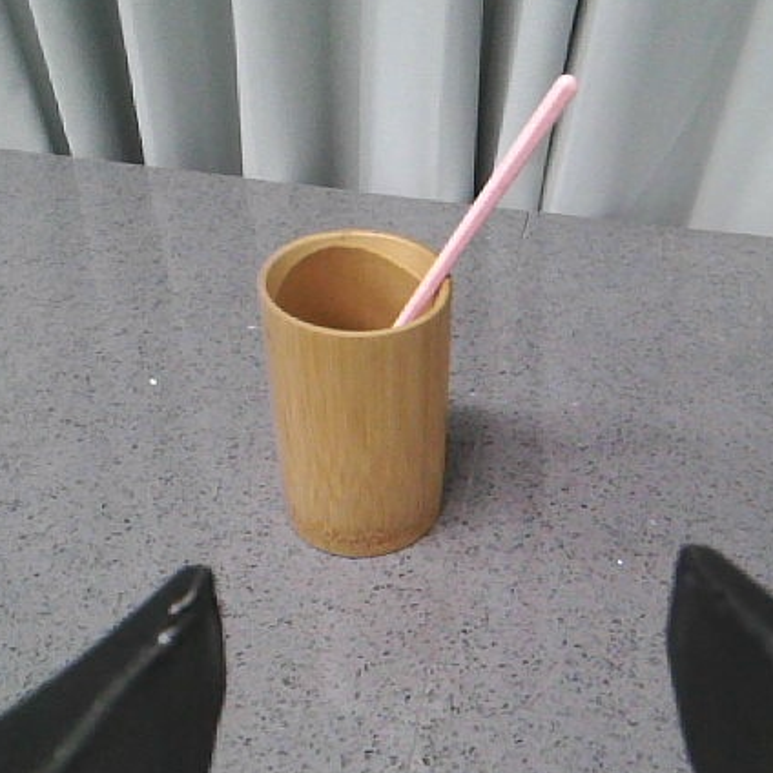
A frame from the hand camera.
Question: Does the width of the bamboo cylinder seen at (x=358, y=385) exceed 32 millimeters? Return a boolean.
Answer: True

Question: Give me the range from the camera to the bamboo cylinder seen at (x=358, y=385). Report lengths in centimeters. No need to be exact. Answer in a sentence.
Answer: The depth of the bamboo cylinder seen at (x=358, y=385) is 35 centimeters.

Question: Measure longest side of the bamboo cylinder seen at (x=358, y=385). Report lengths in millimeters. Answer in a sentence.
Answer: The longest side of the bamboo cylinder seen at (x=358, y=385) is approximately 147 millimeters.

